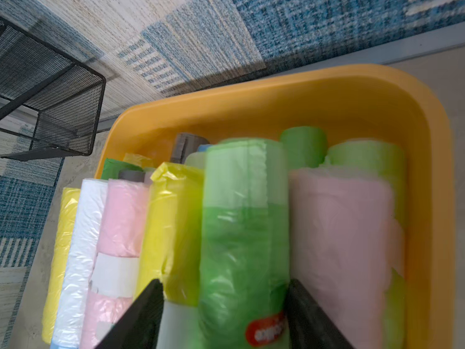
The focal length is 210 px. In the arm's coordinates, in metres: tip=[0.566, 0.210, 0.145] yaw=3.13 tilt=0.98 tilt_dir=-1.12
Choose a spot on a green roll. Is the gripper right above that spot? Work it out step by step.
Green roll: at (240, 232)
Going straight down, the gripper lands at: (225, 295)
Offset right in the picture ≈ 0.012 m
Offset up in the picture ≈ 0.025 m
Picture right, in the arm's axes = (cos(yaw), sin(yaw)) = (cos(3.13), sin(3.13)) = (-1.000, 0.012)
Picture up, in the arm's axes = (-sin(yaw), cos(yaw)) = (-0.012, -1.000)
Move = offset right * picture right + offset up * picture up = 0.012 * (-1.000, 0.012) + 0.025 * (-0.012, -1.000) = (-0.012, -0.025) m
Target = tip + move = (0.566, 0.210) + (-0.012, -0.025) = (0.554, 0.185) m
Length of the move = sqrt((-0.012)^2 + (-0.025)^2) = 0.028 m
Lined up (within 0.02 m)? 0.028 >= 0.02, so no
